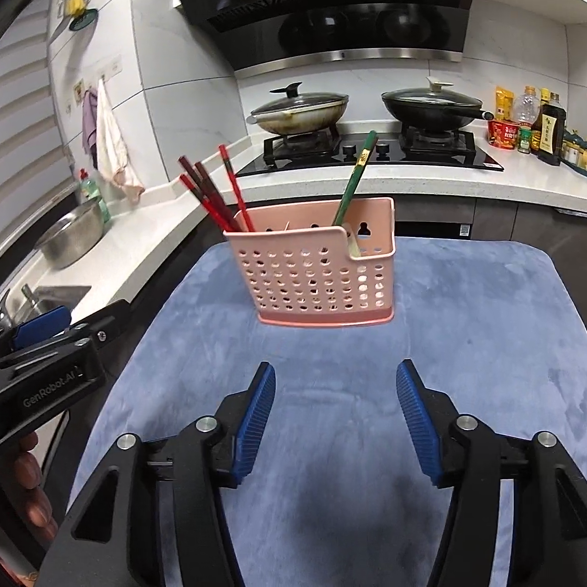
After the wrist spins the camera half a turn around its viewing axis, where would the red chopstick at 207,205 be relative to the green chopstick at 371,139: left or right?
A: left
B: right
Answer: B
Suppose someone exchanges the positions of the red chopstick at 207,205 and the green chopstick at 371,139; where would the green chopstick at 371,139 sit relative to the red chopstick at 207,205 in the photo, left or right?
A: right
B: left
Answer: B
